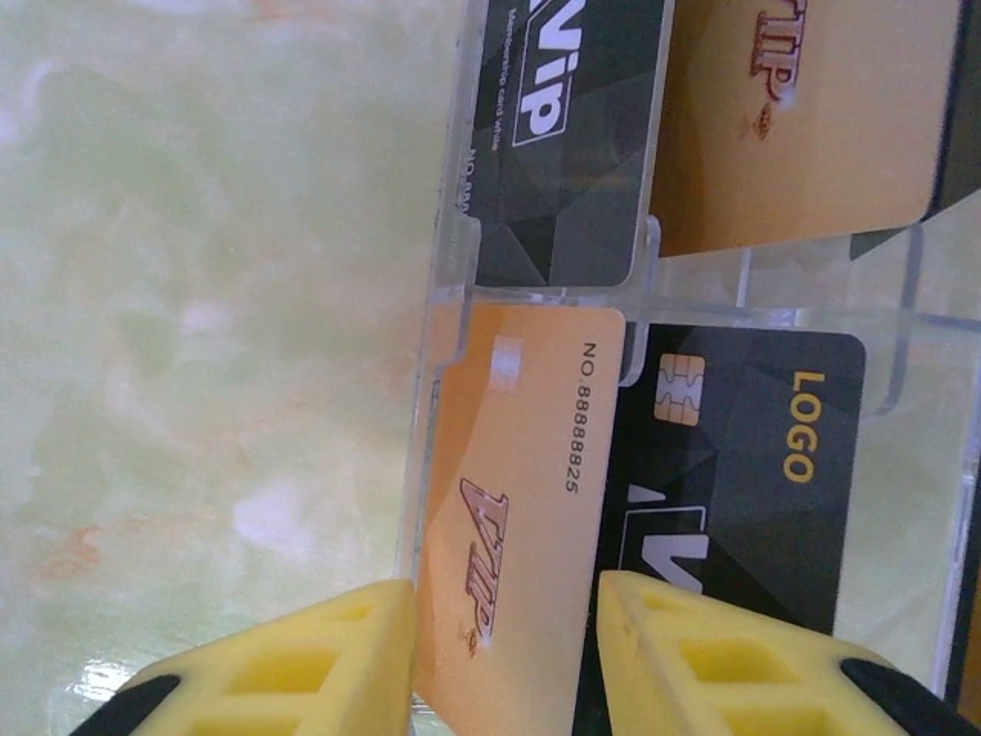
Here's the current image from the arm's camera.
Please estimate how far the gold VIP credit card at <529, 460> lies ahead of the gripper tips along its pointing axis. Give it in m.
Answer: 0.018 m
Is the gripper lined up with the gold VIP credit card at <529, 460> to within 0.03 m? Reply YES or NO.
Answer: YES
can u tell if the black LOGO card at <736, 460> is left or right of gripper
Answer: Right
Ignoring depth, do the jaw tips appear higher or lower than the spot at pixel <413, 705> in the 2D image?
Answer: Higher
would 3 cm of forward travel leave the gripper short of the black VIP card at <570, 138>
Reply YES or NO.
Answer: YES
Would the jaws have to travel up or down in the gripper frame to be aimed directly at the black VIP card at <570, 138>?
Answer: Up
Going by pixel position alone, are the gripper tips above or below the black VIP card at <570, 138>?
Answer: Below
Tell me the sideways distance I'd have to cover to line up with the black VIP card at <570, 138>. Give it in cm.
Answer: 1.2 cm to the right
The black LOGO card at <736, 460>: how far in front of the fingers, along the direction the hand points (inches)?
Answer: 0.2 in
